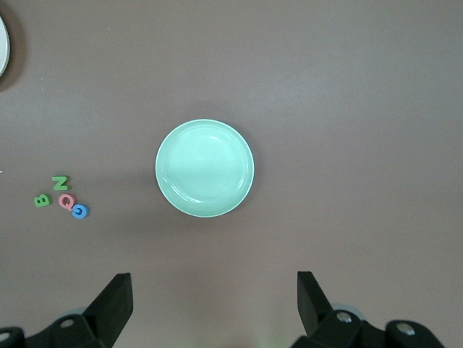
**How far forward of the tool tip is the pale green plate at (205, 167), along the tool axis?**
42 cm

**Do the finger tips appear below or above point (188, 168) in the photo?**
Below

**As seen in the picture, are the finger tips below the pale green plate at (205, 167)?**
Yes

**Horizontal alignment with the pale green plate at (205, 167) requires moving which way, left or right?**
Left

